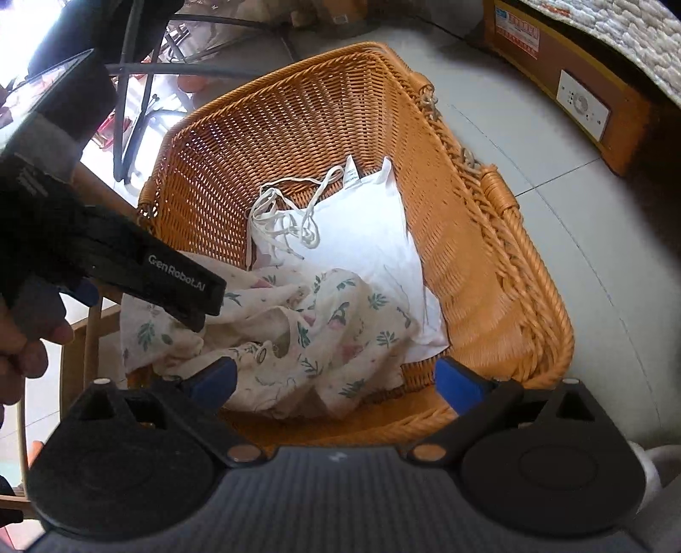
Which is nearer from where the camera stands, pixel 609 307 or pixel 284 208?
pixel 609 307

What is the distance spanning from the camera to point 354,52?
30.2 cm

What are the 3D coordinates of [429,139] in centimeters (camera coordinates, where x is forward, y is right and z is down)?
(25.9, 8.4, -13.4)

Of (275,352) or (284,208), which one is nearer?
(275,352)

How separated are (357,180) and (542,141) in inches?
12.53

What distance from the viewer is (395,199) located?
1.265 feet

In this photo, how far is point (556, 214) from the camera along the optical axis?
13.79 inches

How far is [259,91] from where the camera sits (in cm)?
32.2

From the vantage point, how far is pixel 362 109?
1.201ft

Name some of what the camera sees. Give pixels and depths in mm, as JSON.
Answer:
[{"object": "brown box", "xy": [566, 81], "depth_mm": 334}, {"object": "pale tiled floor", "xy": [575, 204], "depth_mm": 343}, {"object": "basket", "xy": [490, 264], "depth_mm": 201}, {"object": "flowery cloth", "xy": [324, 340], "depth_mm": 281}]

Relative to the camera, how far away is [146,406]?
74 mm

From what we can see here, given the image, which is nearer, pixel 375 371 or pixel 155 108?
pixel 375 371

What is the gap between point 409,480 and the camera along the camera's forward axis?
0.047 m

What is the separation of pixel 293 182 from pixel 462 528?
1.492ft

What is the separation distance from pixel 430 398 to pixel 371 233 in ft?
0.688

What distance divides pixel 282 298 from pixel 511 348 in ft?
0.726

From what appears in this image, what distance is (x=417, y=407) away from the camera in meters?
0.269

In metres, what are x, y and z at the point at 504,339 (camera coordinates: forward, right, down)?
(0.192, 0.113, 0.036)
